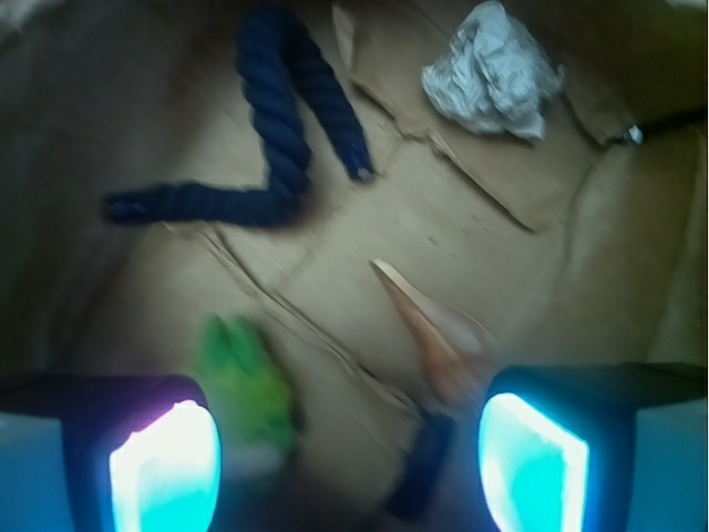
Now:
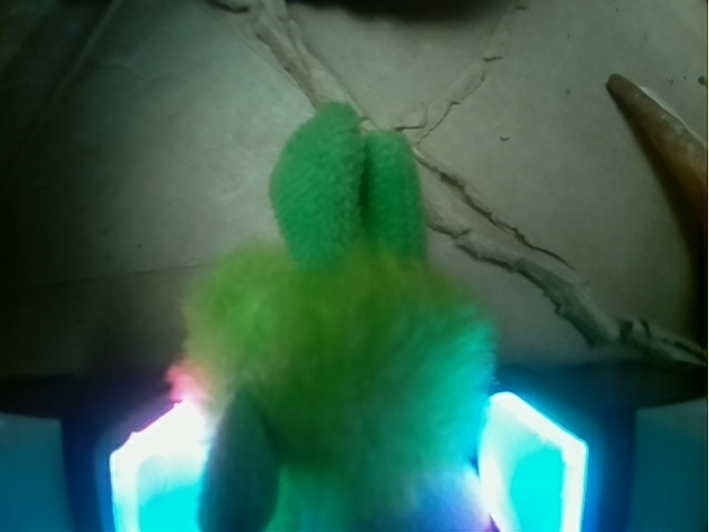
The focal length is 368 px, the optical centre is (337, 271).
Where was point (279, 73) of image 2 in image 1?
[218, 264]
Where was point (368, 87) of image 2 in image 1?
[258, 267]
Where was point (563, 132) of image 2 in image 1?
[345, 283]
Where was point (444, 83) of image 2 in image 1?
[292, 264]
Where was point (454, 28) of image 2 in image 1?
[297, 237]
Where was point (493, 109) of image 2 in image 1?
[314, 274]
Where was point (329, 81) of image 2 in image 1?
[241, 266]
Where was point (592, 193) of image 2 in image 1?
[359, 309]
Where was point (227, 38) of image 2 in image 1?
[194, 249]
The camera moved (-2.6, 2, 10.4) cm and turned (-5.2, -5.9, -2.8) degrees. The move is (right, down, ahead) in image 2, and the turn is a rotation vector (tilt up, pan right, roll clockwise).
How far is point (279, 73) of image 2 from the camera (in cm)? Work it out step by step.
Same point in image 1: (218, 264)
Lens distortion: small
Corrected for the turn = (218, 264) rotated by (5.2, 5.9, 2.8) degrees = (259, 226)
Parallax in y = 226 − 73 = 153 px
Pixels from centre = 226 − 271 = -45 px
Depth = (focal length × move down − pixels from centre × move ahead) ÷ parallax = (368 × 2 − (-45) × 10.4) ÷ 153 = (736 − (-468)) ÷ 153 = 1204 ÷ 153 = 7.9 cm
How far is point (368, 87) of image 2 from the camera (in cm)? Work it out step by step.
Same point in image 1: (258, 267)
Lens distortion: small
Corrected for the turn = (258, 267) rotated by (5.2, 5.9, 2.8) degrees = (298, 231)
Parallax in y = 231 − 87 = 144 px
Pixels from centre = 231 − 271 = -40 px
Depth = (focal length × move down − pixels from centre × move ahead) ÷ parallax = (368 × 2 − (-40) × 10.4) ÷ 144 = (736 − (-416)) ÷ 144 = 1152 ÷ 144 = 8.0 cm
